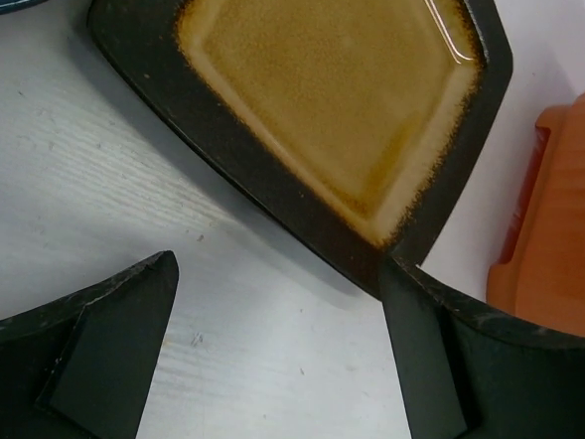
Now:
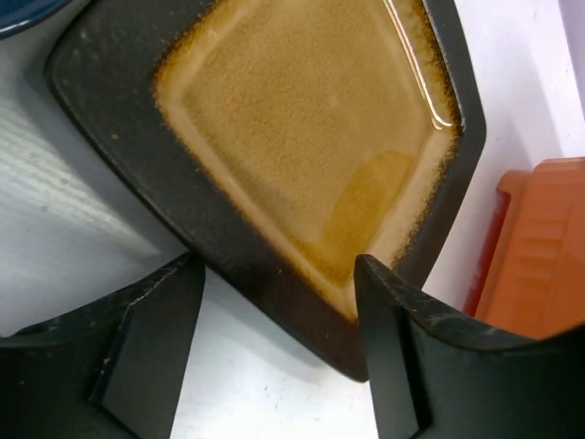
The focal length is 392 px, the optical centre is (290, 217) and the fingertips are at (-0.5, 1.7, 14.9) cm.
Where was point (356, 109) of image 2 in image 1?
[369, 49]
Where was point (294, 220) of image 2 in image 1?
[315, 154]
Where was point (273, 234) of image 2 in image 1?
[295, 165]
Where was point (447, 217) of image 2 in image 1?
[473, 149]
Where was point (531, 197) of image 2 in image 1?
[572, 128]
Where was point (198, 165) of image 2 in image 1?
[220, 101]
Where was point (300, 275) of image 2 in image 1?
[323, 202]
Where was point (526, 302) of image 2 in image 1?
[566, 236]
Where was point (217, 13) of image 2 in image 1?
out of view
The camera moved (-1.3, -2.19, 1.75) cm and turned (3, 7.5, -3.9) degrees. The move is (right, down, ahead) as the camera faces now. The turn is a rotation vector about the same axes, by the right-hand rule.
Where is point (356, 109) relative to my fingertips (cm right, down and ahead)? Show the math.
In image 1: (369, 49)
Lens distortion: small
Corrected for the turn = (369, 49) rotated by (-3, -7.5, 3.9) degrees = (326, 79)
Parallax in x = 326 - 356 = -30 px
Pixels from centre = 326 - 290 = 36 px
Depth = (focal length * move right - pixels from centre * move ahead) / parallax = (392 * (-1.3) - 36 * 1.75) / (-30) = (-509.6 - 63) / (-30) = -572.6 / (-30) = 19.1 cm
Right of the camera = (x - centre x) * depth / focal length = (356 - 290) * 19.1 / 392 = 3.2 cm
Down from the camera = (y - centre y) * depth / focal length = (109 - 217) * 19.1 / 392 = -5.3 cm
Offset = (right, down, depth) - fingertips = (3.2, -5.3, 19.1) - (-0.5, 1.7, 14.9) = (3.7, -7.0, 4.2) cm
Between the fingers? no
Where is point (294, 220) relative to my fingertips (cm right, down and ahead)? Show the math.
In image 1: (315, 154)
Lens distortion: small
Corrected for the turn = (315, 154) rotated by (-3, -7.5, 3.9) degrees = (267, 175)
Parallax in y = 175 - 220 = -45 px
Pixels from centre = 175 - 217 = -42 px
Depth = (focal length * move down - pixels from centre * move ahead) / parallax = (392 * (-2.19) - (-42) * 1.75) / (-45) = (-858.48 - (-73.5)) / (-45) = -784.98 / (-45) = 17.4 cm
Right of the camera = (x - centre x) * depth / focal length = (294 - 290) * 17.4 / 392 = 0.2 cm
Down from the camera = (y - centre y) * depth / focal length = (220 - 217) * 17.4 / 392 = 0.1 cm
Offset = (right, down, depth) - fingertips = (0.2, 0.1, 17.4) - (-0.5, 1.7, 14.9) = (0.7, -1.6, 2.5) cm
Between the fingers? no
